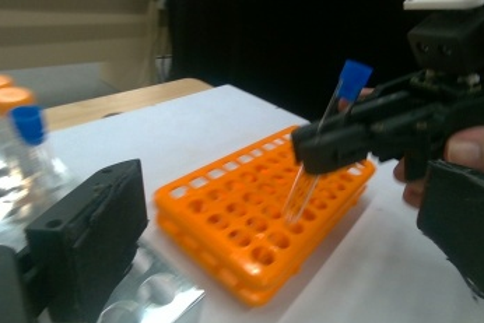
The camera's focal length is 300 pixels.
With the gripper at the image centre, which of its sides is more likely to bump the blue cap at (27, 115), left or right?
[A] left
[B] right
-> A
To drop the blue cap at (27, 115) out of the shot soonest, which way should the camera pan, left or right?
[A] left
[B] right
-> B
